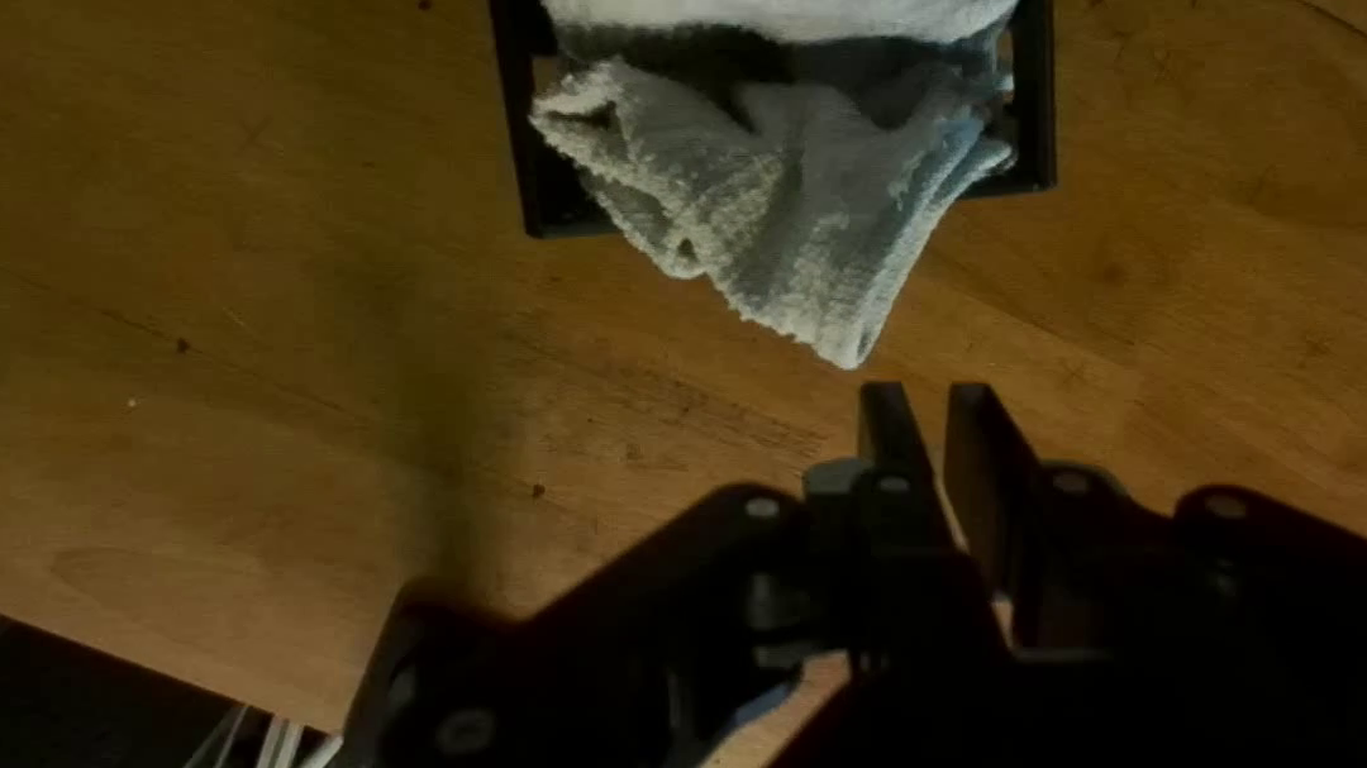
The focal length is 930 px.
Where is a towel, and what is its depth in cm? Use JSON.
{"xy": [810, 200], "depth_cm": 20.2}
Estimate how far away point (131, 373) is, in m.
0.380
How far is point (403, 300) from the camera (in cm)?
37.4
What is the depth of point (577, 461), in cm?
39.3
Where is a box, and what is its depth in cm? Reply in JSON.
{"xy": [1038, 110], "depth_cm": 23.2}
